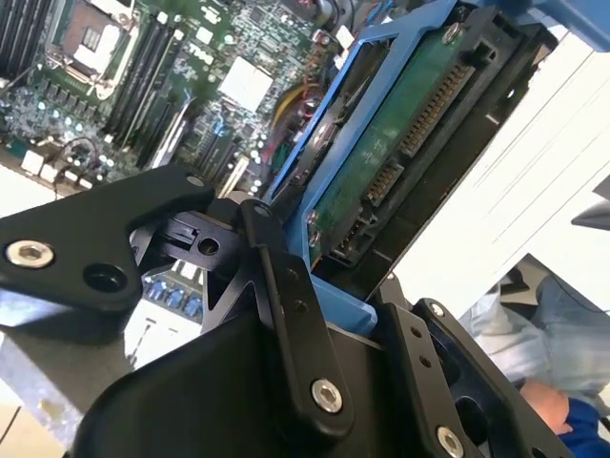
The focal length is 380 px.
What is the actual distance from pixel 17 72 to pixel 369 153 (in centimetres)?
46.8

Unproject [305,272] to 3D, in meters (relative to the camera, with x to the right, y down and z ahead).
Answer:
(0.001, 0.011, 0.096)

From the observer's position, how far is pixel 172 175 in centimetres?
10.6

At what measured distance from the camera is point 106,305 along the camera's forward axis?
0.209 ft

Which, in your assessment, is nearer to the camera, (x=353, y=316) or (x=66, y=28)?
(x=353, y=316)

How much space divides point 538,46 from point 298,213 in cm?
8.7

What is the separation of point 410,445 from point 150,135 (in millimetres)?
450

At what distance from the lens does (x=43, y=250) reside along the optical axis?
0.217 feet

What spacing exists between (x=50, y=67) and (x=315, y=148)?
39.9 centimetres

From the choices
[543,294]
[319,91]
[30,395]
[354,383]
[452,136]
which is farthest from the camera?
[543,294]

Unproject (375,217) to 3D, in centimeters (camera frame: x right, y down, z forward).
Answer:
(2.2, -0.3, 11.5)

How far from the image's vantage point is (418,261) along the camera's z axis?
57.3 centimetres

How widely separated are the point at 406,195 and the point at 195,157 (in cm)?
39.0

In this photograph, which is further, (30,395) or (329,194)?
(329,194)

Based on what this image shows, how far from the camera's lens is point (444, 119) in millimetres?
107

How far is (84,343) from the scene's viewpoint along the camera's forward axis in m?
0.066

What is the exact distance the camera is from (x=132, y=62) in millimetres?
408

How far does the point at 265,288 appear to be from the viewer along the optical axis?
85 mm

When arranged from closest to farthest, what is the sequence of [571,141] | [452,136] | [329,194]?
[452,136]
[329,194]
[571,141]

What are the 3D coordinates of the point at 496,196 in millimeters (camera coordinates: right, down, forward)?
(271, -44, 527)

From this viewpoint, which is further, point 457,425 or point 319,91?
point 319,91

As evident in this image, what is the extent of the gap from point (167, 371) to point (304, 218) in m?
0.080

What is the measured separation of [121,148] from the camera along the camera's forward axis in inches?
17.65
